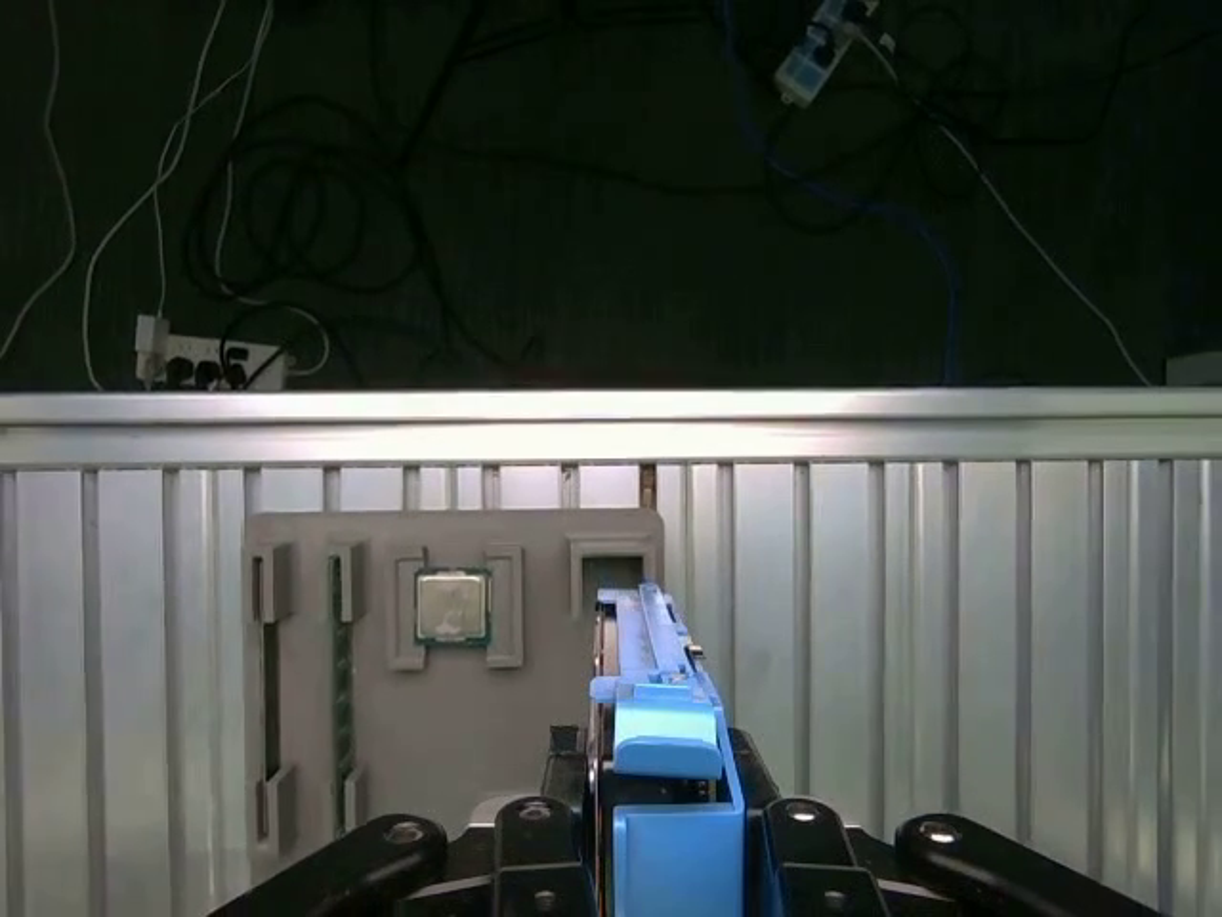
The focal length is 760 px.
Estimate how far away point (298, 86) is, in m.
1.192
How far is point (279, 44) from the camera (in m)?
1.190
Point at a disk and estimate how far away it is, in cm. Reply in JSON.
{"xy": [650, 669], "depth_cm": 16.1}
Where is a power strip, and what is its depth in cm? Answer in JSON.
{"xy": [193, 352], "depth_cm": 118.4}
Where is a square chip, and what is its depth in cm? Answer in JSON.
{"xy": [453, 608], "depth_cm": 36.3}
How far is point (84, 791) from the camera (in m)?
0.373
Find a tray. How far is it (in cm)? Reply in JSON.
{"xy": [537, 709], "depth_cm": 37.7}
